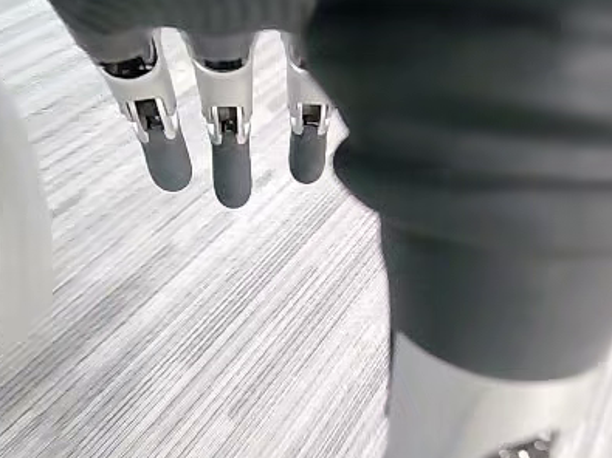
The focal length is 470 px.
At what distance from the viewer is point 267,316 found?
2.198ft

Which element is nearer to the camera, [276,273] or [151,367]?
[151,367]

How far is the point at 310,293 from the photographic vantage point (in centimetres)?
73.0

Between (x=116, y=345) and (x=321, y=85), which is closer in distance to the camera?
(x=321, y=85)

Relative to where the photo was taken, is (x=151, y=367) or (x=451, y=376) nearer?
(x=451, y=376)

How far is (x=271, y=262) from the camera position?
0.691 m

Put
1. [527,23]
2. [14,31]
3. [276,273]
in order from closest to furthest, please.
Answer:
1. [527,23]
2. [14,31]
3. [276,273]

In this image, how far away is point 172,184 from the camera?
7.31 inches

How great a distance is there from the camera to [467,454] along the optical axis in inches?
2.55

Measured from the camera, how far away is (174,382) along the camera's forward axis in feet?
1.855

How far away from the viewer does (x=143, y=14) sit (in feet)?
0.322

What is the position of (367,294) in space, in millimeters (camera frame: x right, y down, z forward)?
(106, 114, 816)

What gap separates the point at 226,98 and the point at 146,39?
0.040m

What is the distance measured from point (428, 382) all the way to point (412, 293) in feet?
0.045

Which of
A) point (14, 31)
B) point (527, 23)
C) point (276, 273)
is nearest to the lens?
point (527, 23)

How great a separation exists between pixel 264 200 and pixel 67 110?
0.289m

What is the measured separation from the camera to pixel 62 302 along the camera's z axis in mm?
500

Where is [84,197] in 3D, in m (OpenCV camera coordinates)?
(-0.262, -0.038, 0.532)

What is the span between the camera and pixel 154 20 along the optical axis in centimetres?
10.0

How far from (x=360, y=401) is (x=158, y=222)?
44.2cm

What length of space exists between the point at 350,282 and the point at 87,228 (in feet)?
1.420

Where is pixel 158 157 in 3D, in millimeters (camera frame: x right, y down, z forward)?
(-54, -27, 169)

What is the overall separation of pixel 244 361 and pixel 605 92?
62.6 cm
